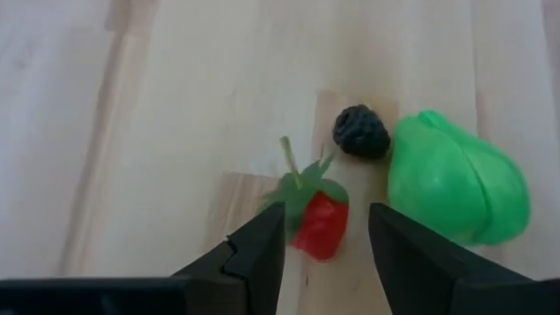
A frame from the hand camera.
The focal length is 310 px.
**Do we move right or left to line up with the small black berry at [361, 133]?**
Right

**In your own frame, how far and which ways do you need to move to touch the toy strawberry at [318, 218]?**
Left 0.2 cm, then down 1.7 cm, then forward 2.7 cm

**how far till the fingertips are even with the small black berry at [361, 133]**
Around 5.5 cm

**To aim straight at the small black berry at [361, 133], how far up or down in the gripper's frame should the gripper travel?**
Up 1.6 cm

